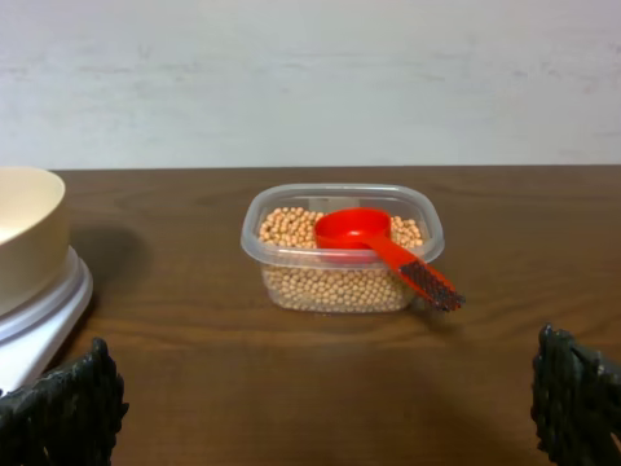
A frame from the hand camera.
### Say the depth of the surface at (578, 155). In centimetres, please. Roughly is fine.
About 61cm

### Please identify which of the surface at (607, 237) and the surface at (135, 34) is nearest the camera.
The surface at (607, 237)

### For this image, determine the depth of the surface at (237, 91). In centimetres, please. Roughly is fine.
About 56cm

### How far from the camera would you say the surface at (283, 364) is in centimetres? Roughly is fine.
About 31cm

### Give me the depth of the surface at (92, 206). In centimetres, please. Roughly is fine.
About 52cm

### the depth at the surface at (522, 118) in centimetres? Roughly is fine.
About 58cm

